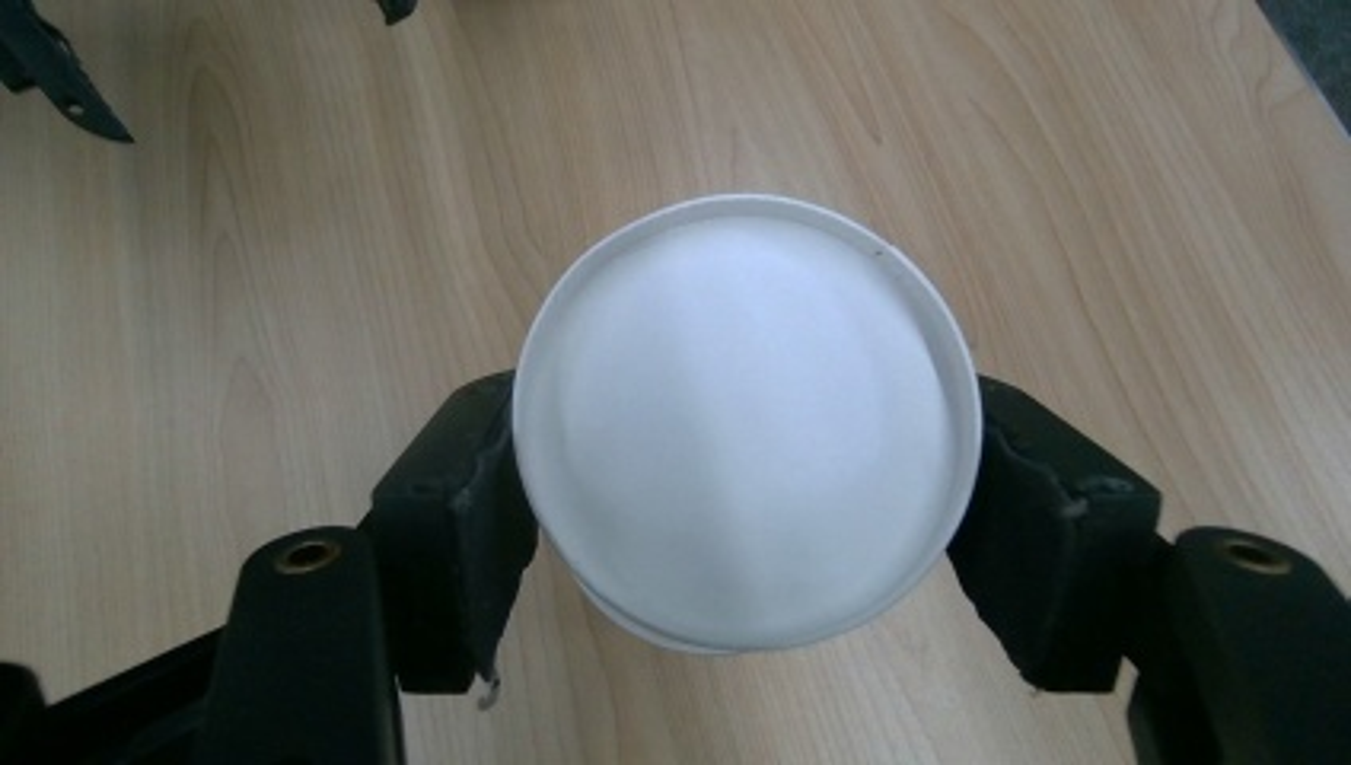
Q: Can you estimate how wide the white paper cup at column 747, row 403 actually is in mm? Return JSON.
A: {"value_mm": 52}
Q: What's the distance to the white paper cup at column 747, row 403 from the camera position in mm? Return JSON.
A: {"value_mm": 81}
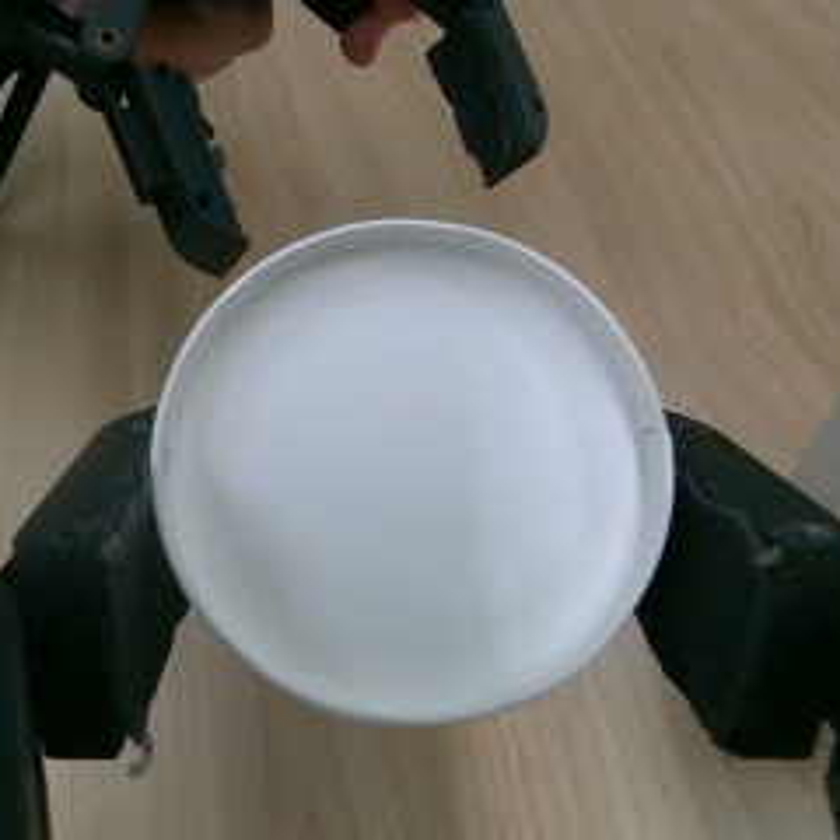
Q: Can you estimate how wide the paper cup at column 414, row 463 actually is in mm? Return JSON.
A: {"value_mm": 53}
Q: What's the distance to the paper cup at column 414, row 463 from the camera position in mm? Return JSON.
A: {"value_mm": 82}
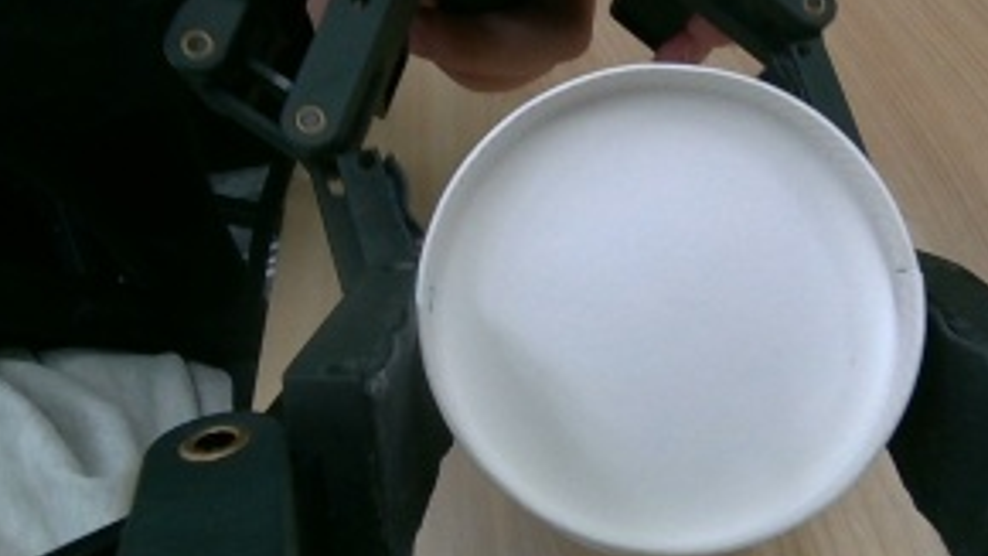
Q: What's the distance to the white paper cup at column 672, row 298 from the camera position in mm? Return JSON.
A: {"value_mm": 81}
